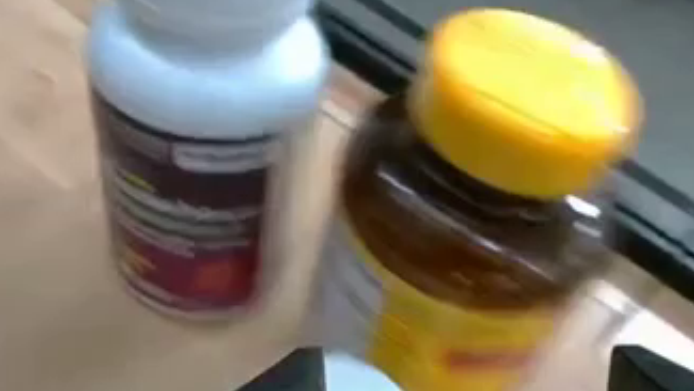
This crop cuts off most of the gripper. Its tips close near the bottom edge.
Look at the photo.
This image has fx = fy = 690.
Looking at the image, does the white bottle at (206,95) sit to the right of the end effector?
Answer:
No
Quick one: depth of the white bottle at (206,95)? In mm, please.
Answer:
171mm
From the gripper's perspective, how far above or below its aim is the white bottle at (206,95)? In mm, please.
Answer:
Up: 33mm
